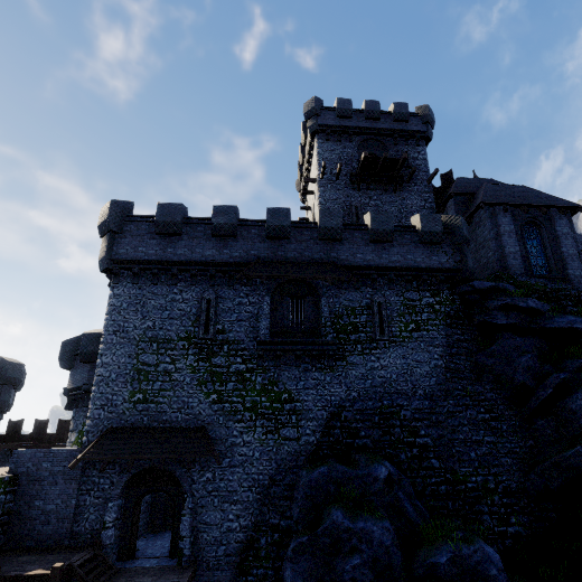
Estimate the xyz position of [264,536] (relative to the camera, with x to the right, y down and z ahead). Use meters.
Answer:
(-1.11, 10.60, 15.04)

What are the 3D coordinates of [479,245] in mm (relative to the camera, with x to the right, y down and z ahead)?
(12380, -2950, 22936)

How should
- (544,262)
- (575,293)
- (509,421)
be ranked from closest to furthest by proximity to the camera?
(509,421) < (575,293) < (544,262)

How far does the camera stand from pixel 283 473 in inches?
638

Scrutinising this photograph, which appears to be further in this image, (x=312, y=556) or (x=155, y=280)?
(x=155, y=280)

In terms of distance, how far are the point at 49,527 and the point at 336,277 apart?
17.0 meters

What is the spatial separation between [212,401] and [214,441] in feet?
6.13

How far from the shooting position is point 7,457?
29.4 m

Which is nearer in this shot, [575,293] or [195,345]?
[195,345]

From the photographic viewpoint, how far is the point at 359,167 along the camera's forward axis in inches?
1123

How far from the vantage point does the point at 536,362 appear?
17.4 m

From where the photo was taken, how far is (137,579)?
1353 cm

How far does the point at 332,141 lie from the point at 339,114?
2434 millimetres

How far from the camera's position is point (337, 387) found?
709 inches

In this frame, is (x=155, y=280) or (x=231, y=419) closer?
(x=231, y=419)

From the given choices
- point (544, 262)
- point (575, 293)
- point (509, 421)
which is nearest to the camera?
point (509, 421)

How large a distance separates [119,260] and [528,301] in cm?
2192

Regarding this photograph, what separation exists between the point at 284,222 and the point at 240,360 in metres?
8.07

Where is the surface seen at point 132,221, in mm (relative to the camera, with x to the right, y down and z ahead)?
(-8683, -3828, 20519)

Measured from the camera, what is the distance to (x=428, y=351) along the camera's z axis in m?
18.9

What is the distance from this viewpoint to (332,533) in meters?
12.5

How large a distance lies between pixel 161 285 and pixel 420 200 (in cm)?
2142

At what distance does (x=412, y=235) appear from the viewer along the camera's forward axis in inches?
833
